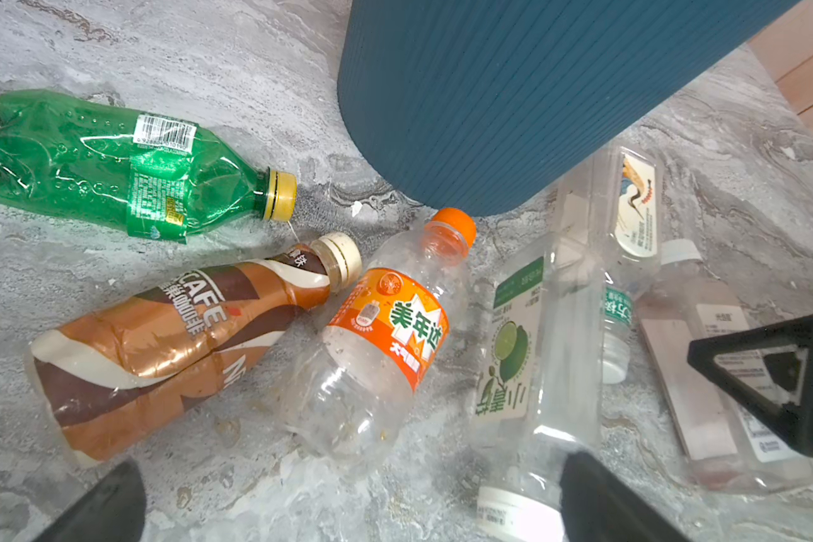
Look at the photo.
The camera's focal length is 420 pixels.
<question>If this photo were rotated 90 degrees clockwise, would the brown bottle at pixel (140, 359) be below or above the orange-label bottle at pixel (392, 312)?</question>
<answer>above</answer>
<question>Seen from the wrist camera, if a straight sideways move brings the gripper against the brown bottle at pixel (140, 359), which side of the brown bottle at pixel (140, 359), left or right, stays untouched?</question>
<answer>left</answer>
